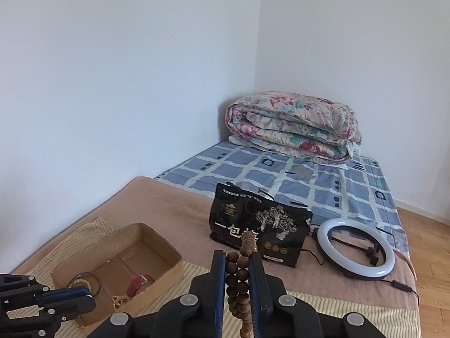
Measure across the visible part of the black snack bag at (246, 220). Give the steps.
Real size ≈ 23.3 cm
Endpoints: (210, 208), (304, 240)
Size in the image = √((304 - 210)² + (240 - 208)²) = 99 px
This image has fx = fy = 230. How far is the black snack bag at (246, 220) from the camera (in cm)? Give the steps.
Depth = focal length · real size / size in the image = 230 · 23.3 / 99 = 54.1 cm
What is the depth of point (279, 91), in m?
1.47
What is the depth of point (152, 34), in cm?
59.5
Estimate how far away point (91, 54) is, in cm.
43.6
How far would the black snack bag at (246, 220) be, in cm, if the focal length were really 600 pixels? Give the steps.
Depth = focal length · real size / size in the image = 600 · 23.3 / 99 = 141.2 cm
